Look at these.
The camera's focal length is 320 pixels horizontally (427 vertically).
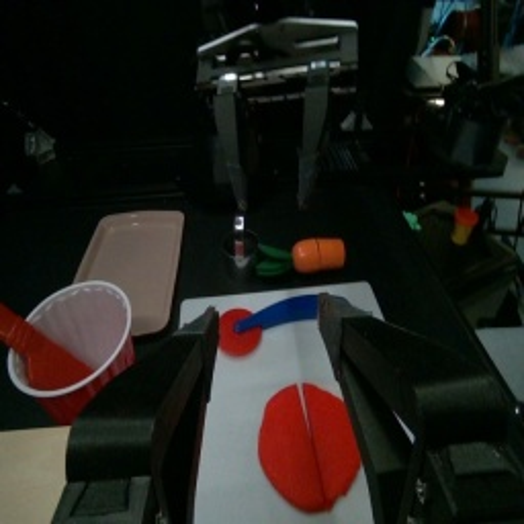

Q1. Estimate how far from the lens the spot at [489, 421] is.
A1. 7.2 cm

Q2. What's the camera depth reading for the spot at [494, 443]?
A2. 7.2 cm

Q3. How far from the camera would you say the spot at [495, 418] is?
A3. 7.2 cm

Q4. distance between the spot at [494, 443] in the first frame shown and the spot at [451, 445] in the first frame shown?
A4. 1.0 cm

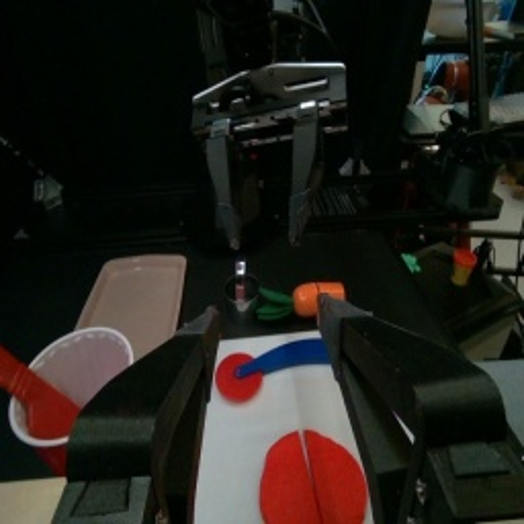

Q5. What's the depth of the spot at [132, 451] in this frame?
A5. 6.9 cm

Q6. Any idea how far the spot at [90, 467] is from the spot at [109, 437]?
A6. 0.6 cm

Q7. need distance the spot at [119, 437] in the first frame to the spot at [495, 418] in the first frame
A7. 8.4 cm

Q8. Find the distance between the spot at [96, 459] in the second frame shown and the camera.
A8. 6.9 cm

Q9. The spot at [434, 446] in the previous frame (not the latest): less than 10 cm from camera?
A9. Yes

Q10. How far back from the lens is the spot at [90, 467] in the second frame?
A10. 6.9 cm

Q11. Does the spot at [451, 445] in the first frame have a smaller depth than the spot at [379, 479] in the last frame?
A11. Yes

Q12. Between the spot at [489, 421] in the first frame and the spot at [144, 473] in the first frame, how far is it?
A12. 7.8 cm

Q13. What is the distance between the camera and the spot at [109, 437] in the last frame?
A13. 7.0 cm

